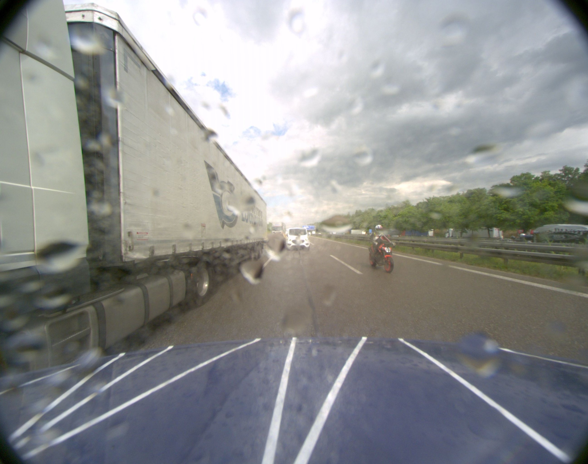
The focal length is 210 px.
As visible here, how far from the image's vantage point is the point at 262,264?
10.8 metres

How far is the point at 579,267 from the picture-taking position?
17.9 feet

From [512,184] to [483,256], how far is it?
4315 cm

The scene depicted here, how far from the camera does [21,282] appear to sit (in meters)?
1.50

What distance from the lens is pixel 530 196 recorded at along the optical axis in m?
33.0

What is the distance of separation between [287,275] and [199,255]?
4.29 metres

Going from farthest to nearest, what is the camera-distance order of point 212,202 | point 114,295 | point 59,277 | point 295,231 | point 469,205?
point 469,205 → point 295,231 → point 212,202 → point 114,295 → point 59,277

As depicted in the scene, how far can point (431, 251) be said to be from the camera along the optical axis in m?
11.8

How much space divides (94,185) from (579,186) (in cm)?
9742

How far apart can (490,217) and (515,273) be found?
136 ft

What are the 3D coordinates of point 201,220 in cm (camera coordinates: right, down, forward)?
(-202, -31, 446)

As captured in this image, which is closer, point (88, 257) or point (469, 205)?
point (88, 257)

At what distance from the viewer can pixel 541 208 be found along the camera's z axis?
107ft

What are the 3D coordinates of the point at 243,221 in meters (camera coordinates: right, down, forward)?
(-2.02, -0.51, 7.98)

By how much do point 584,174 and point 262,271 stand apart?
89.9 m

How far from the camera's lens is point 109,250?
224 cm

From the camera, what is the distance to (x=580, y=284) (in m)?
5.23

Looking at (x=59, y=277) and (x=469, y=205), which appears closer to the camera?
(x=59, y=277)

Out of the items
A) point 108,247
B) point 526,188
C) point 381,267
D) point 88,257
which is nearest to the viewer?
point 88,257

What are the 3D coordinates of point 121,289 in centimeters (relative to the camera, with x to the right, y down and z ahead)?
(-241, 76, 287)

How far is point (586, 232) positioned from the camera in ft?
37.3

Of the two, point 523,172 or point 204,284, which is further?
point 523,172

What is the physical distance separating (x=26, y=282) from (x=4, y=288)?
11 centimetres
